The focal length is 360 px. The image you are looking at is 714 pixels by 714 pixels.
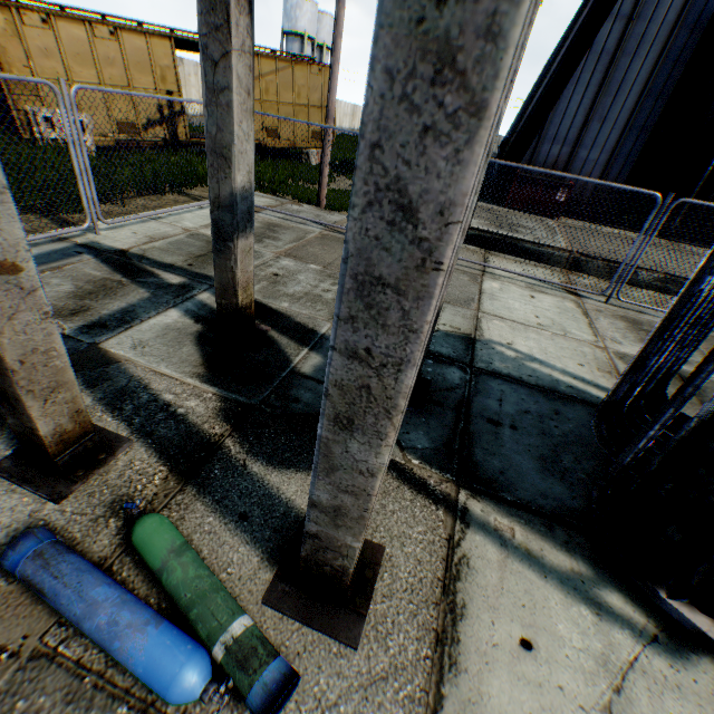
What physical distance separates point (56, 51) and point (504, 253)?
14560mm

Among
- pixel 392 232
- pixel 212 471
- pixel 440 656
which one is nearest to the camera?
pixel 392 232

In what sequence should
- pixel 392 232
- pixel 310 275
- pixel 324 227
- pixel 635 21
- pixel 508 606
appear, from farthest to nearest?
pixel 635 21 → pixel 324 227 → pixel 310 275 → pixel 508 606 → pixel 392 232

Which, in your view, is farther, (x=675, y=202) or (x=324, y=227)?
(x=324, y=227)

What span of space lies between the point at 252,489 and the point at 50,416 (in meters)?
1.40

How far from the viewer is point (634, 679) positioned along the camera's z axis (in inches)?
82.9

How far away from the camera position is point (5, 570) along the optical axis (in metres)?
2.05

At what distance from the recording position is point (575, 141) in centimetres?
1294

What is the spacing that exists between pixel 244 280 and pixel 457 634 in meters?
3.62

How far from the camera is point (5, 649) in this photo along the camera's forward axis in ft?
5.85

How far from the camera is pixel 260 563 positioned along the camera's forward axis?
7.55 ft

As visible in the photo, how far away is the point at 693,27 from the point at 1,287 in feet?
58.3

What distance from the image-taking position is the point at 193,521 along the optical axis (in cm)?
246

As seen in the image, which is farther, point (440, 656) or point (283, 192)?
point (283, 192)

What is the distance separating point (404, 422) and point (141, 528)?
91.8 inches

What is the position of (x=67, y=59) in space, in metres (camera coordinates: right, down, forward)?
(-8.88, -9.12, 10.95)

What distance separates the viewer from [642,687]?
208 centimetres

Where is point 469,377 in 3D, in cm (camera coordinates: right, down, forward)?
(140, 26, 447)

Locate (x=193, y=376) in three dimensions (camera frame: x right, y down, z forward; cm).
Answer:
(-168, 20, 367)

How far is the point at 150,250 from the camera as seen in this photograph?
6.13m

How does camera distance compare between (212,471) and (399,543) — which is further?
(212,471)

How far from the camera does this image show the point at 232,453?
2.97 meters

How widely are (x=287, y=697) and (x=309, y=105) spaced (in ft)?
67.4
